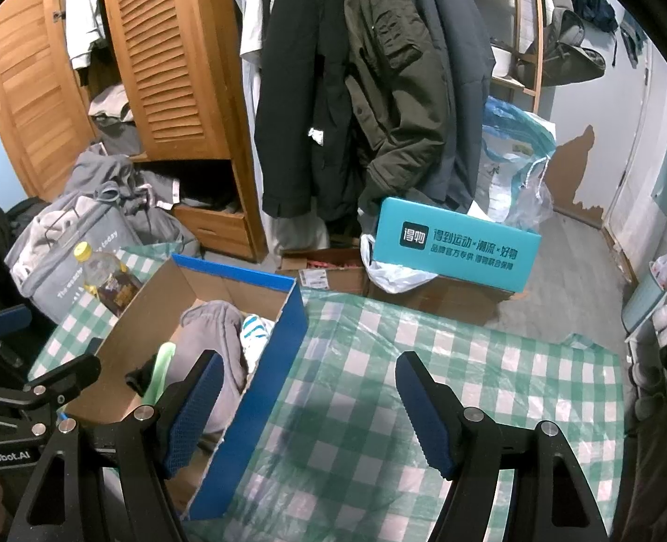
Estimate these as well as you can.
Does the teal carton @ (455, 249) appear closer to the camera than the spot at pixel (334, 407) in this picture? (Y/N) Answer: N.
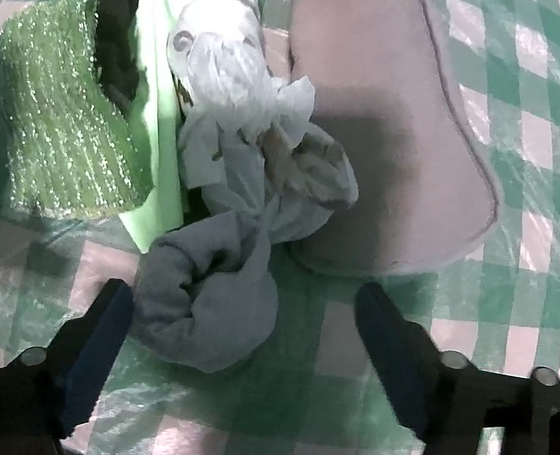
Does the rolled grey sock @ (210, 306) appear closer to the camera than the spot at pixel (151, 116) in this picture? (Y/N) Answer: Y.
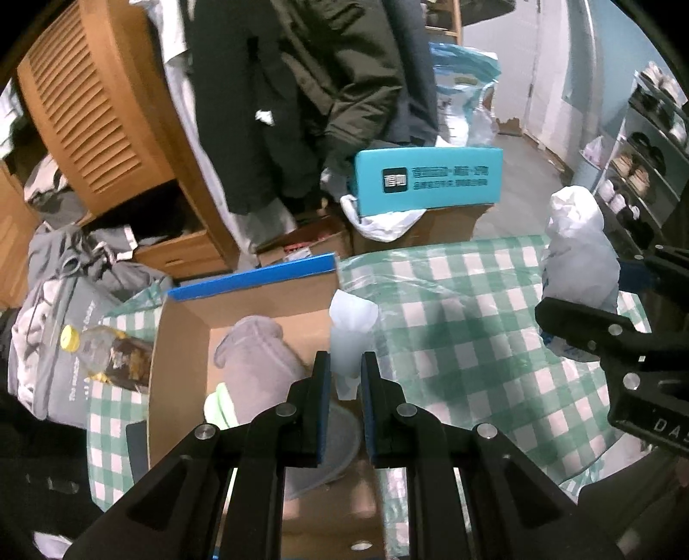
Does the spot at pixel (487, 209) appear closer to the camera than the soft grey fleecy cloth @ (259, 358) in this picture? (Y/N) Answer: N.
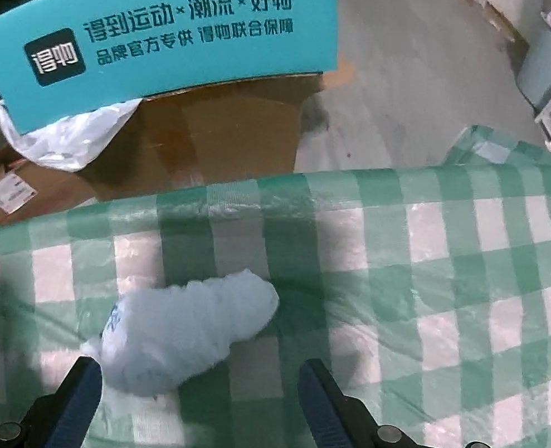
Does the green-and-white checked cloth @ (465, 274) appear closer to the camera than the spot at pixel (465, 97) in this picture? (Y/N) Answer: Y.
